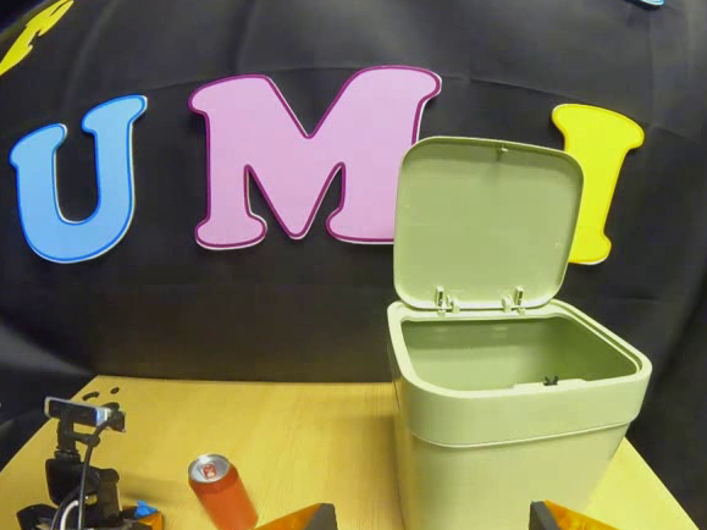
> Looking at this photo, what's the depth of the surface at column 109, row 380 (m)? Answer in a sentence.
The surface at column 109, row 380 is at a depth of 0.803 m.
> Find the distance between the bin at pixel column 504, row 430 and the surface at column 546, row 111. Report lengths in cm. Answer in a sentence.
The surface at column 546, row 111 lies at a distance from the bin at pixel column 504, row 430 of about 51.2 cm.
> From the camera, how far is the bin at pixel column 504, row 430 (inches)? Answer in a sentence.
The distance from the camera to the bin at pixel column 504, row 430 is 9.0 in.
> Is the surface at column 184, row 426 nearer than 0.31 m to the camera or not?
no
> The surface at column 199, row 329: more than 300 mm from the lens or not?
yes
